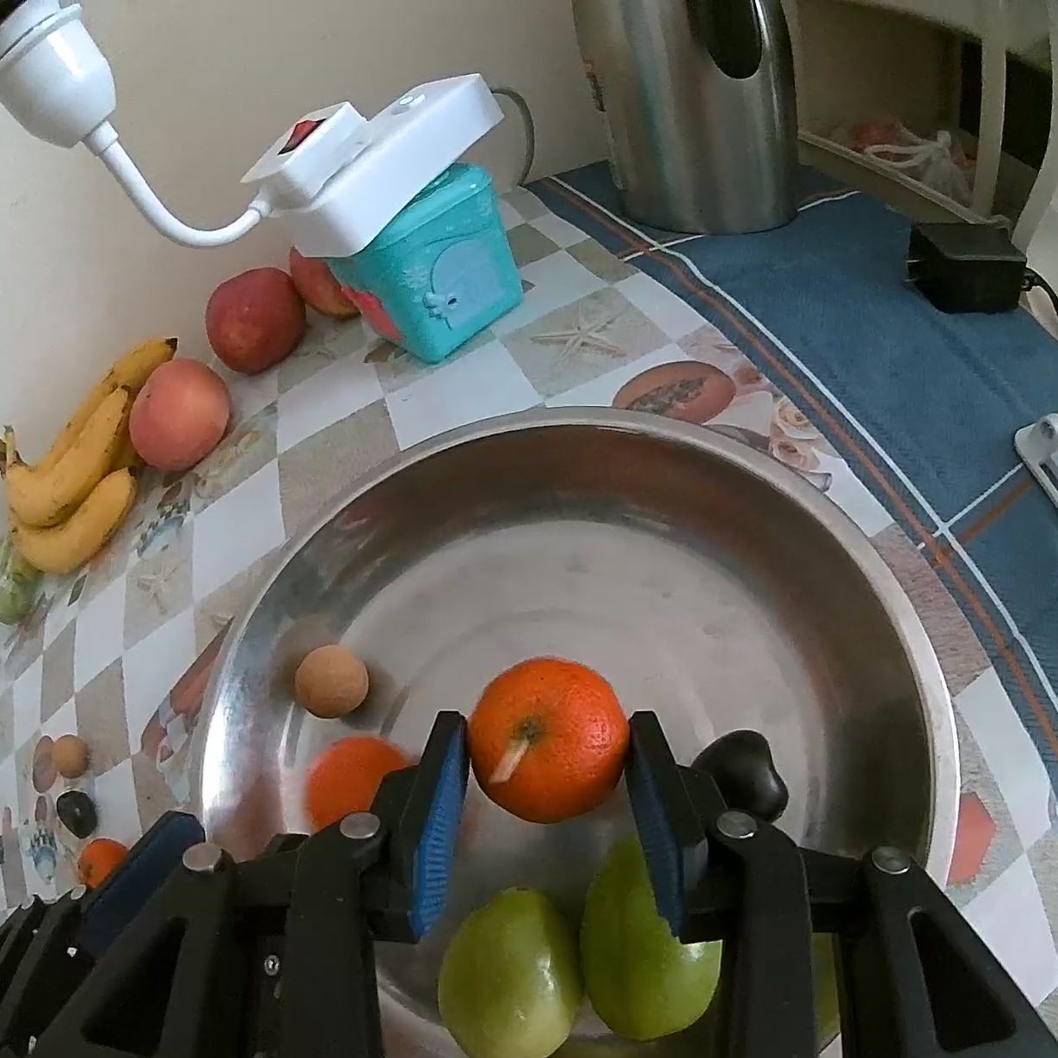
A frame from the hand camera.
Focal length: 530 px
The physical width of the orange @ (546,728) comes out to three centimetres.
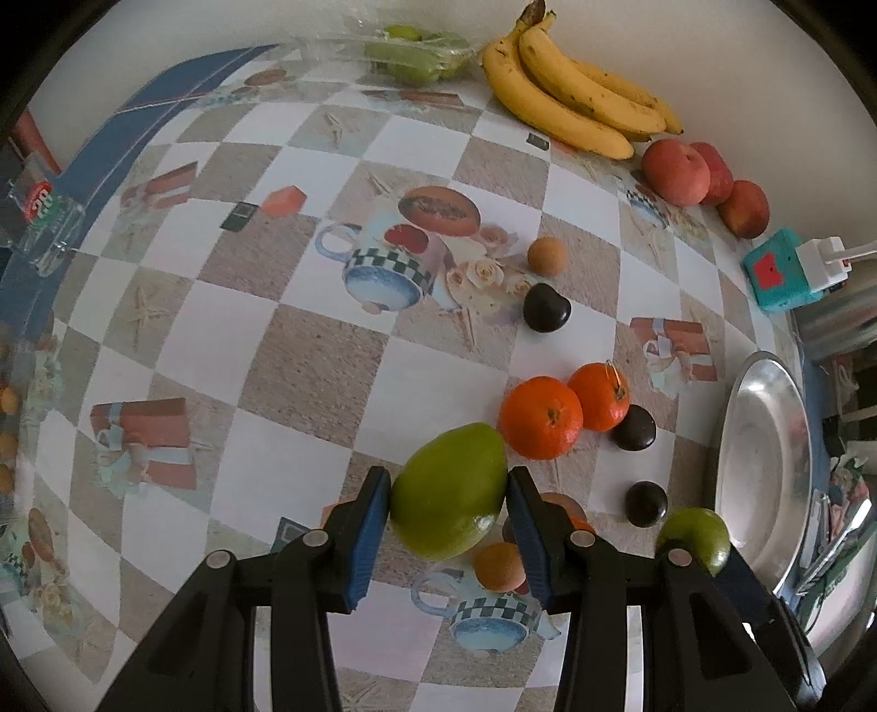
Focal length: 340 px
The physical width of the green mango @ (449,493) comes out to five centimetres.
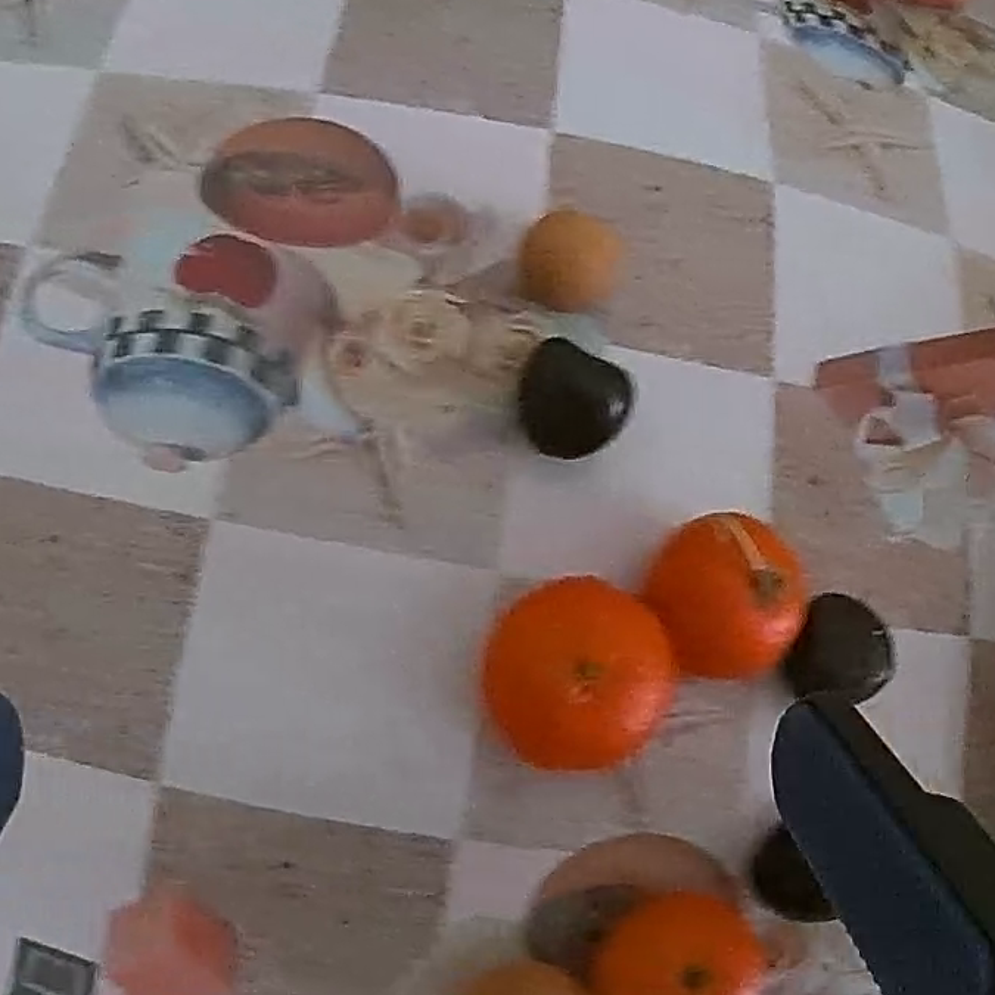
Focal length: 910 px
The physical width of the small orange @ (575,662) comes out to four centimetres.
